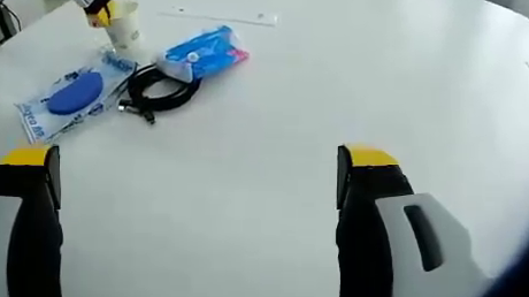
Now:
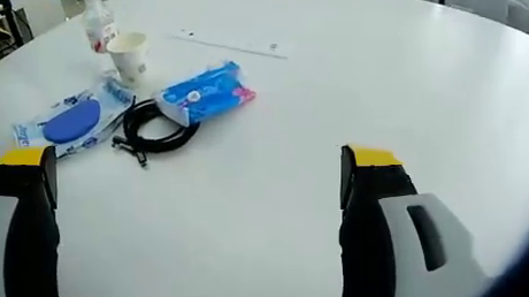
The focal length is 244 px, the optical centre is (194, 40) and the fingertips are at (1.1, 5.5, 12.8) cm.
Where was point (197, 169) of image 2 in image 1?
[199, 125]
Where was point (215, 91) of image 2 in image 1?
[211, 53]
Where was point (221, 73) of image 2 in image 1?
[215, 35]
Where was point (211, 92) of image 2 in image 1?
[207, 53]
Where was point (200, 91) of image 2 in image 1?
[198, 52]
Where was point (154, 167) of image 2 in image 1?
[160, 125]
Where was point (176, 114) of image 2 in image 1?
[180, 71]
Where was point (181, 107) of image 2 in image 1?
[184, 64]
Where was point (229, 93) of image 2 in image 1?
[224, 54]
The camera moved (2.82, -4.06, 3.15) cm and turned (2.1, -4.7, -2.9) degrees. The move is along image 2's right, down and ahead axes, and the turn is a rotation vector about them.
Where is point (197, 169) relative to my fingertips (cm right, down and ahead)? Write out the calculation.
In image 1: (199, 125)
Lens distortion: too large to triangulate
Depth ~ 27.6 cm
Right of the camera ~ 0.3 cm
Down from the camera ~ 16.2 cm
Offset = (right, down, depth) - fingertips = (0.3, 16.2, 27.6) - (1.1, 5.5, 12.8) = (-0.8, 10.7, 14.8) cm
If I closed now, would that point be between the fingertips? no
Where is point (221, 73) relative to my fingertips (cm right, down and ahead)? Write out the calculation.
In image 1: (215, 35)
Lens distortion: small
Without the rotation = (215, 35) rotated by (-2.1, 4.7, 2.9) degrees = (235, 46)
Shift in y = 46 - 73 = -27 px
Pixels from centre = 46 - 40 = 6 px
Depth = (focal length * move down - pixels from centre * move ahead) / shift = (244 * (-4.06) - 6 * 3.15) / (-27) = (-990.64 - 18.9) / (-27) = -1009.54 / (-27) = 37.4 cm
Right of the camera = (x - centre x) * depth / focal length = (221 - 194) * 37.4 / 244 = 4.1 cm
Down from the camera = (y - centre y) * depth / focal length = (73 - 40) * 37.4 / 244 = 5.1 cm
Offset = (right, down, depth) - fingertips = (4.1, 5.1, 37.4) - (1.1, 5.5, 12.8) = (3.0, -0.4, 24.6) cm
If I closed now, would that point be between the fingertips? no
